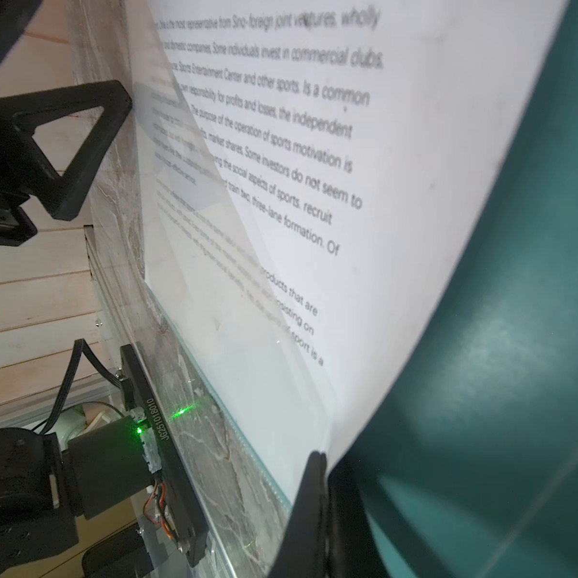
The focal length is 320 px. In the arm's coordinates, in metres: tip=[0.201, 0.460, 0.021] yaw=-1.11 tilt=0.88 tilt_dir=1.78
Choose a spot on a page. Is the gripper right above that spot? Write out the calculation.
Page: at (407, 176)
Where the gripper would land: (335, 456)
Error right in the picture ≈ 0.023 m
Error up in the picture ≈ 0.077 m
Picture right, in the arm's axes = (cos(yaw), sin(yaw)) = (cos(-1.11), sin(-1.11)) = (0.445, -0.896)
Picture up, in the arm's axes = (-sin(yaw), cos(yaw)) = (0.896, 0.445)
Move = error right × picture right + error up × picture up = 0.023 × (0.445, -0.896) + 0.077 × (0.896, 0.445) = (0.079, 0.014) m
New position = tip + move = (0.201, 0.460) + (0.079, 0.014) = (0.280, 0.474) m
Distance to move = √(0.079² + 0.014²) = 0.080 m
Lined up (within 0.02 m)? 0.080 ≥ 0.02, so no
